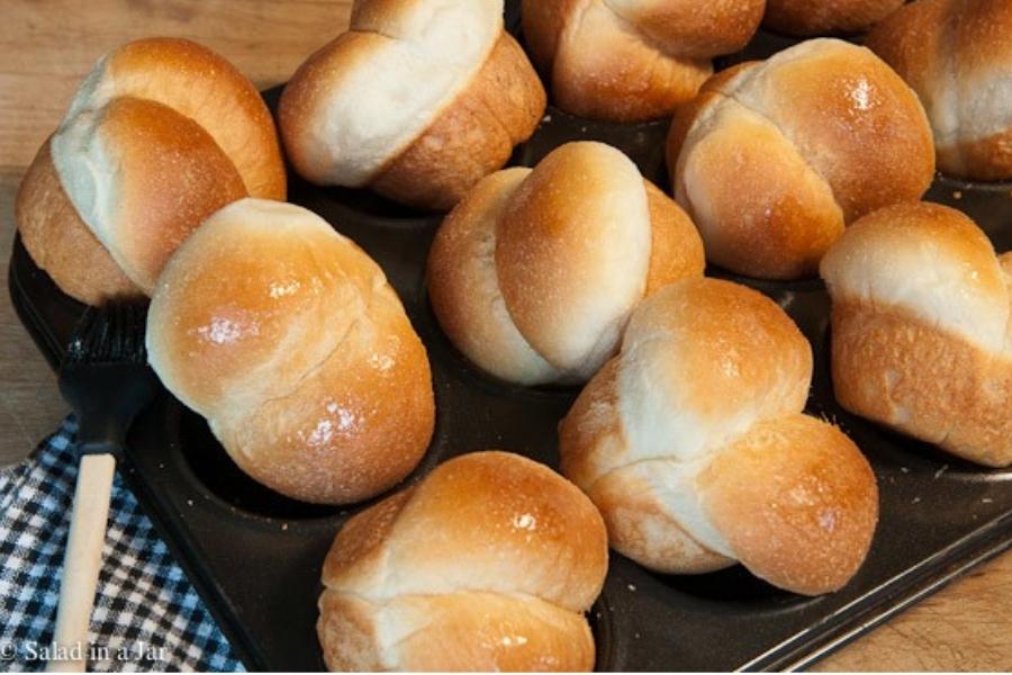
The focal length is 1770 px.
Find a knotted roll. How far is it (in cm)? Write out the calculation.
Location: (719, 446)
Edge pixels: (626, 329), (842, 585)
Apparent size = √((842 − 626)² + (585 − 329)²) = 335 px
Real size ≈ 8.3 cm
Distance = focal length × real size ÷ apparent size = 1770 × 8.3 ÷ 335 = 43.9 cm
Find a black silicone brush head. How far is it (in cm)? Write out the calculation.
Location: (108, 374)
Edge pixels: (99, 451), (116, 300)
Apparent size = √((116 − 99)² + (451 − 300)²) = 152 px
Real size ≈ 4.1 cm
Distance = focal length × real size ÷ apparent size = 1770 × 4.1 ÷ 152 = 47.7 cm
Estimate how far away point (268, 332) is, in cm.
43.5
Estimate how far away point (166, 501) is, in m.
0.47
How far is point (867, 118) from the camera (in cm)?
50.1
